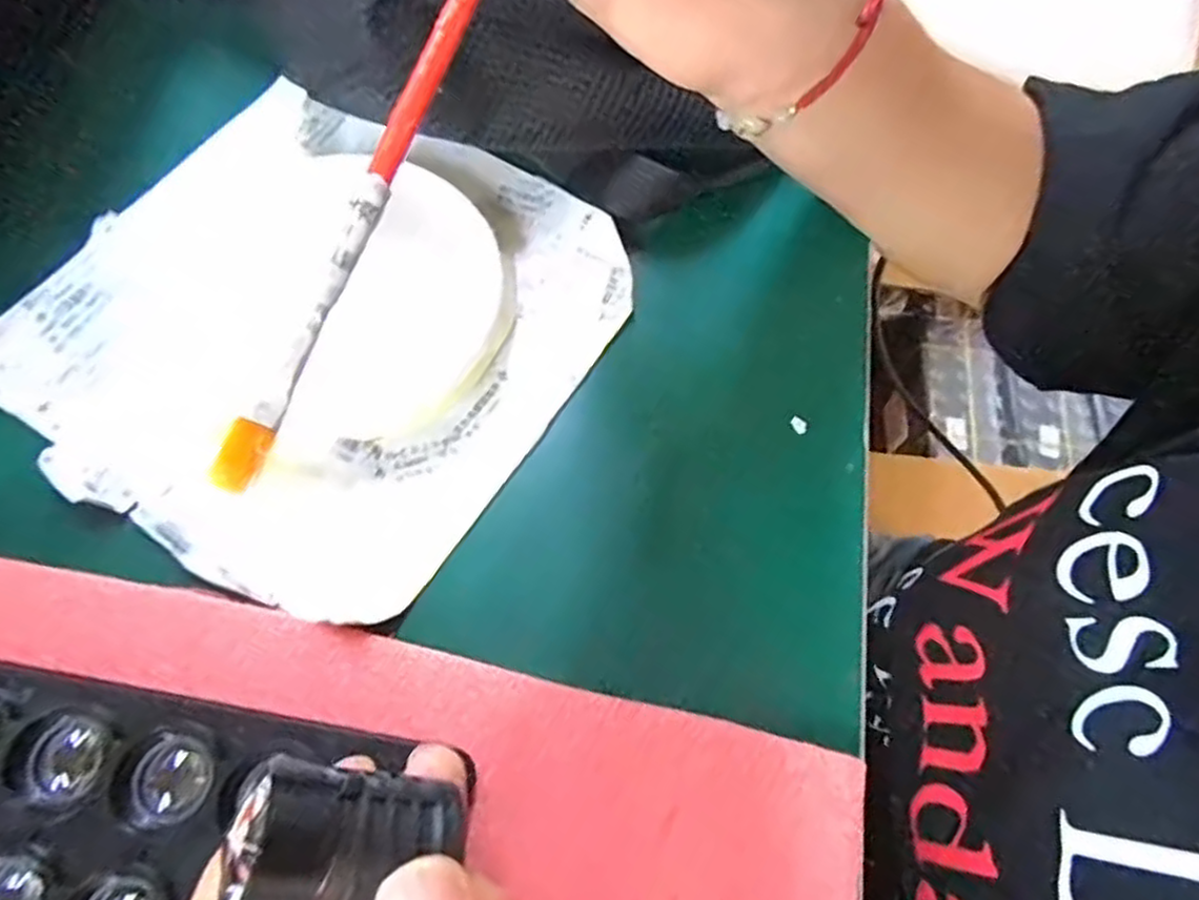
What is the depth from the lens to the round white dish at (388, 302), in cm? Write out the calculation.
Opposite edges: (426, 167), (344, 439)
Actual size parallel to the image plane ≈ 11.0 cm
Apparent size = √((426 − 344)² + (439 − 167)²) = 284 px
Focal length ≈ 720 px
Depth = focal length × actual size / apparent size = 720 × 11.0 / 284 = 27.9 cm
